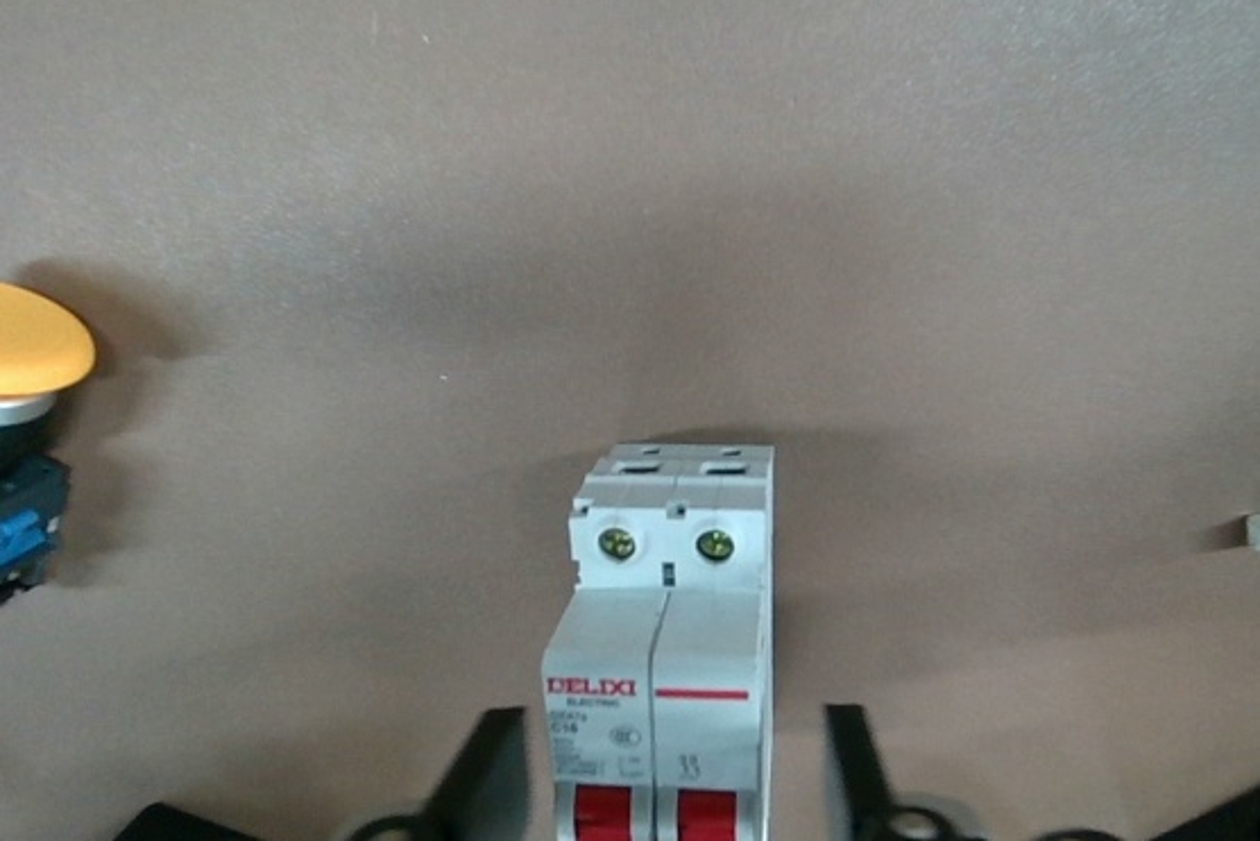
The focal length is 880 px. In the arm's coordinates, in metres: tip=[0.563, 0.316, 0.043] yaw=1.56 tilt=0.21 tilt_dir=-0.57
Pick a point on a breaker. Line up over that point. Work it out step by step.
Breaker: pixel (658, 660)
Going straight down, the gripper lands at: (672, 746)
Gap right in the picture ≈ 0.001 m
Gap up in the picture ≈ 0.027 m
Picture right, in the arm's axes = (cos(yaw), sin(yaw)) = (cos(1.56), sin(1.56)) = (0.011, 1.000)
Picture up, in the arm's axes = (-sin(yaw), cos(yaw)) = (-1.000, 0.011)
Move = gap right · picture right + gap up · picture up = 0.001 · (0.011, 1.000) + 0.027 · (-1.000, 0.011) = (-0.027, 0.001) m
New position = tip + move = (0.563, 0.316) + (-0.027, 0.001) = (0.536, 0.317) m
Distance to move = √((-0.027)² + 0.001²) = 0.027 m
Lined up before moving (within 0.02 m)? 0.027 ≥ 0.02, so no
